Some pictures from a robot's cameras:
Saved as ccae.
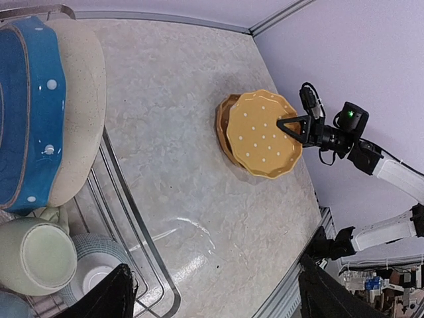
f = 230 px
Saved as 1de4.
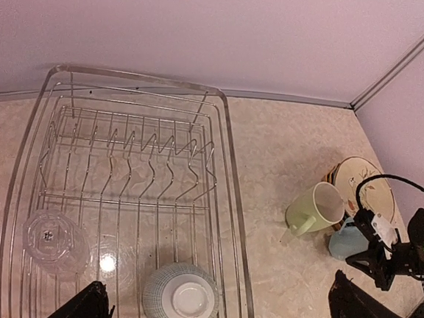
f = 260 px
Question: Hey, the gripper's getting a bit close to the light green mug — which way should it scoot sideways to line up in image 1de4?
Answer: Right.

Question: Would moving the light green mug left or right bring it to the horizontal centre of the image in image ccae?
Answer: Right.

